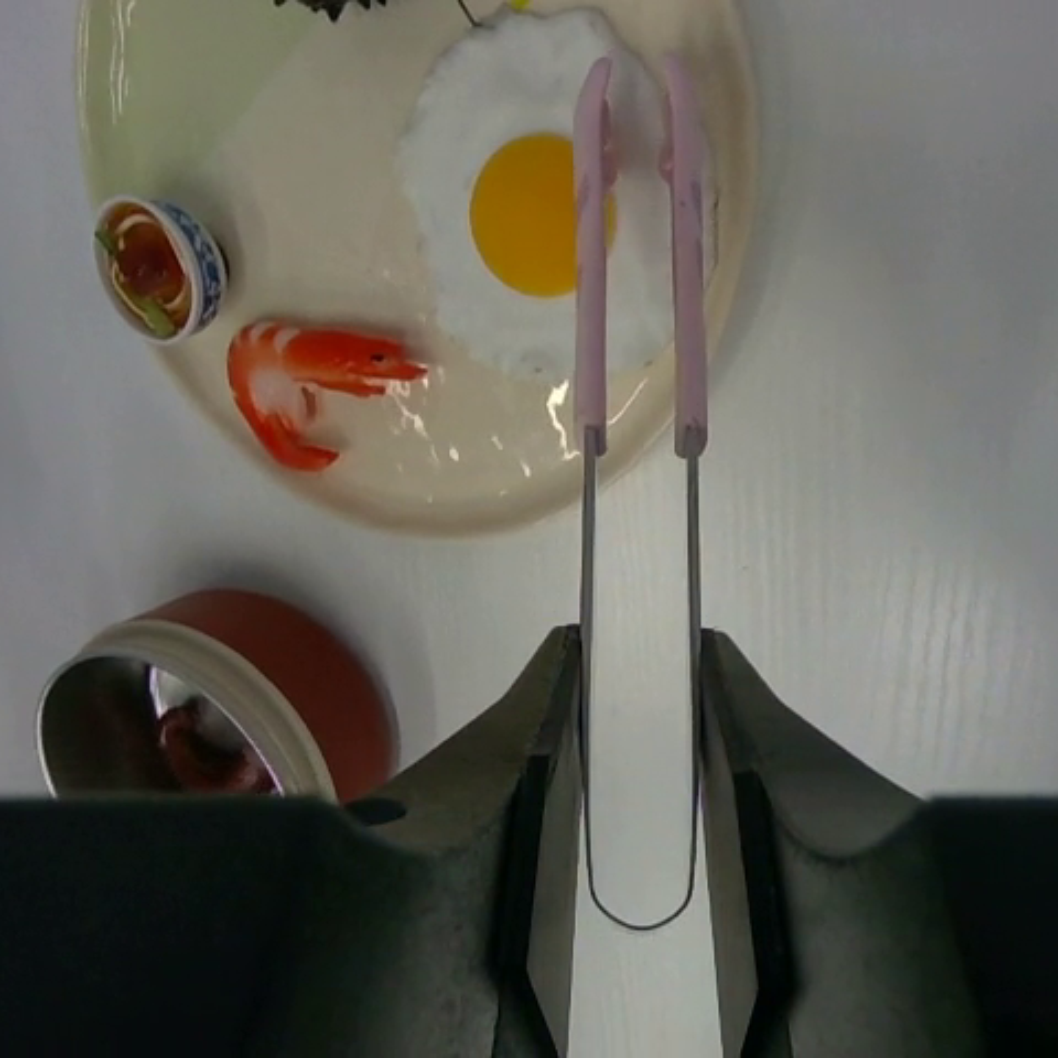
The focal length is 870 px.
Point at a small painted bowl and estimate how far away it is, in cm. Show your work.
Location: (150, 232)
Opposite edges: (119, 196), (198, 329)
Size in pixels = √((198 − 119)² + (329 − 196)²) = 155 px
True size ≈ 4.2 cm
Distance = focal length × true size ÷ size in pixels = 870 × 4.2 ÷ 155 = 23.6 cm
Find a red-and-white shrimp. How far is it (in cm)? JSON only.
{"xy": [278, 362], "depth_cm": 25.6}
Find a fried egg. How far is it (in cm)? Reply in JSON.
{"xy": [483, 153], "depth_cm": 22.2}
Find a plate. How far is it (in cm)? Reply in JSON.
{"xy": [250, 111], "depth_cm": 24.7}
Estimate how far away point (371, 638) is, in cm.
30.6
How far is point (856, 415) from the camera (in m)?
0.23
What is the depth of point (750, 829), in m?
0.07
